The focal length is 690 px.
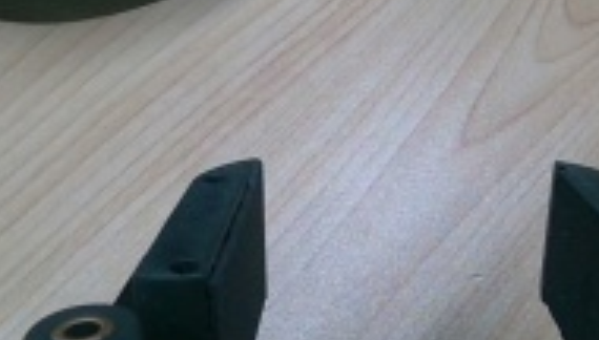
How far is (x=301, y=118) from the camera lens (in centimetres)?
17.0

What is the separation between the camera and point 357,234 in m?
0.15

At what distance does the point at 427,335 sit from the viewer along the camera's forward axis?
133mm

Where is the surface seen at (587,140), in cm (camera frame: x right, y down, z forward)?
(6.5, -0.7, 15.0)

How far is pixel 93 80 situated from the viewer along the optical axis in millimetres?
191

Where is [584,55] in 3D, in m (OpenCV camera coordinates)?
(0.070, -0.028, 0.164)

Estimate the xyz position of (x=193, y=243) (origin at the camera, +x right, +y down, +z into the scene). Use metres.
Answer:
(-0.012, 0.008, 0.078)

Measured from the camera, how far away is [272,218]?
0.509 feet

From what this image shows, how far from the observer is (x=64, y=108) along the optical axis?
0.614 ft

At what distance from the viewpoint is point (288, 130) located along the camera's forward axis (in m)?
0.17

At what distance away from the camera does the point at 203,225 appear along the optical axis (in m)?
0.08

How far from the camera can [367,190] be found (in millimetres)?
154

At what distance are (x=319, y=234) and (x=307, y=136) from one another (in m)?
0.03

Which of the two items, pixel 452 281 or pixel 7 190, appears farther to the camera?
pixel 7 190

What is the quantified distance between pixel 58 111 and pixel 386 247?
0.322ft

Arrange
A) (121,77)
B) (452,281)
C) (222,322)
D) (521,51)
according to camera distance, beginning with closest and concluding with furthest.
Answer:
(222,322) → (452,281) → (521,51) → (121,77)

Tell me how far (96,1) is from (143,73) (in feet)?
0.10

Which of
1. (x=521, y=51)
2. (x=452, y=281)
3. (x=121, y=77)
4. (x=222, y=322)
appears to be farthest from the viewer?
(x=121, y=77)

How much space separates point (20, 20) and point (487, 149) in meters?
0.14

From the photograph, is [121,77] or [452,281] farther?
[121,77]

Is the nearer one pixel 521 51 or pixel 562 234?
pixel 562 234

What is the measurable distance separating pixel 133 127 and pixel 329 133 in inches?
2.02

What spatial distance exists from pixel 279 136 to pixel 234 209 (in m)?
0.08
